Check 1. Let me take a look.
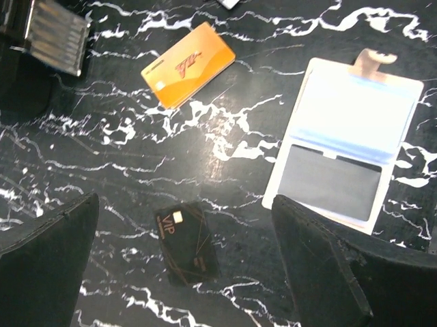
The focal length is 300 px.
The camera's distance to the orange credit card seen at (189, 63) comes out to 321 mm.
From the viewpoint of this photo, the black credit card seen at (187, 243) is 317 mm away.
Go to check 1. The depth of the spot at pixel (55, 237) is 98 mm.
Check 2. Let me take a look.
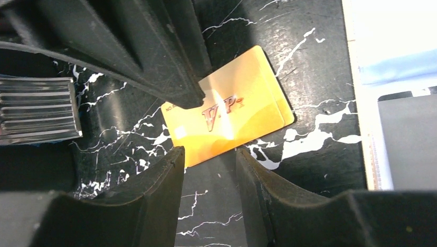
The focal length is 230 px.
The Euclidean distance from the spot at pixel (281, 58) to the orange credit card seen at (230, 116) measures 49 mm.
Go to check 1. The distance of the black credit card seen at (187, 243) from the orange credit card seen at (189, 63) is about 195 mm.
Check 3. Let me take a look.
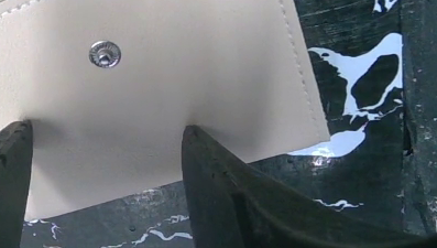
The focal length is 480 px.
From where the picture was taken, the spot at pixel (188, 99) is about 141 mm away.
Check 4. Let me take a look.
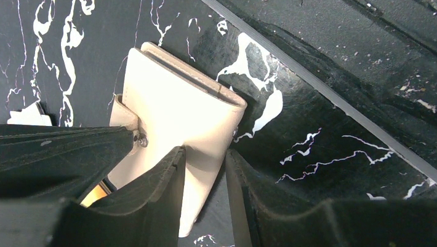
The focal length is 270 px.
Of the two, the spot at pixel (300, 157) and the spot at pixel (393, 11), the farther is the spot at pixel (300, 157).
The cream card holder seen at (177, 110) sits 145 mm from the camera.
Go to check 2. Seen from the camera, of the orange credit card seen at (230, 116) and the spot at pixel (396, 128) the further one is the orange credit card seen at (230, 116).
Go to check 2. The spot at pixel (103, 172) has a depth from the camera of 235 mm.
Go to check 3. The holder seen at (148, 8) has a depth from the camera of 126 mm.
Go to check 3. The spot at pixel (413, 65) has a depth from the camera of 175 mm.
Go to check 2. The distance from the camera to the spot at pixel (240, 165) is 129 mm.
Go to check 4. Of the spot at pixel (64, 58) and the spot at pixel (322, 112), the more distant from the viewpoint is the spot at pixel (64, 58).
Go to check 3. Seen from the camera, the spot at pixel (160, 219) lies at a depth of 175 mm.
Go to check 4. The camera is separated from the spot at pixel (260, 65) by 129 mm.
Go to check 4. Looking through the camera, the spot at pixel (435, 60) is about 108 mm away.
